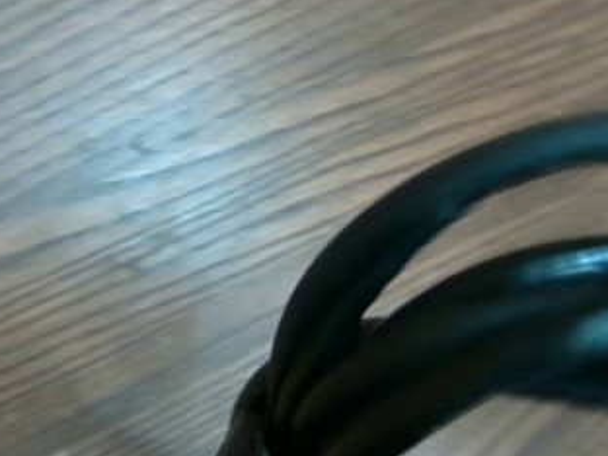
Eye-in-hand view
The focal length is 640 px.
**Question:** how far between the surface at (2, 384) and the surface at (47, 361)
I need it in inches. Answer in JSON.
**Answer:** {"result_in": 0.6}

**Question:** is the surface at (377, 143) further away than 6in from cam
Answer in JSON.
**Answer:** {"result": true}

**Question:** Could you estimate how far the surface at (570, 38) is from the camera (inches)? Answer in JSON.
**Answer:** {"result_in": 12.0}

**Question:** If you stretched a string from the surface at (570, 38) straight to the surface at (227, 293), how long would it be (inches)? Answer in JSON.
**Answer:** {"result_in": 8.1}

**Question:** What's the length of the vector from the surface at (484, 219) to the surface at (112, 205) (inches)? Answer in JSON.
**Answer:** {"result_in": 6.3}

